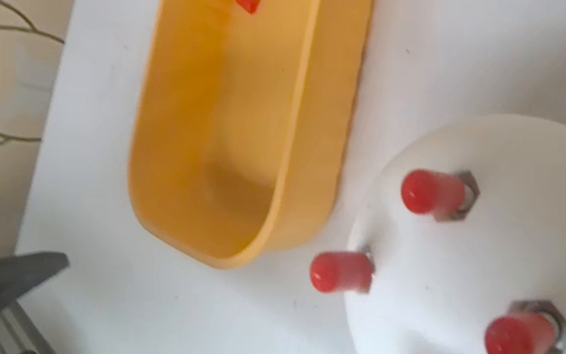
- the spot at 311,338 range from camera: 33 cm
- the spot at 175,213 range from camera: 38 cm
- the spot at 119,117 range from camera: 54 cm
- the spot at 430,313 range from camera: 15 cm
- the spot at 233,6 range from camera: 41 cm
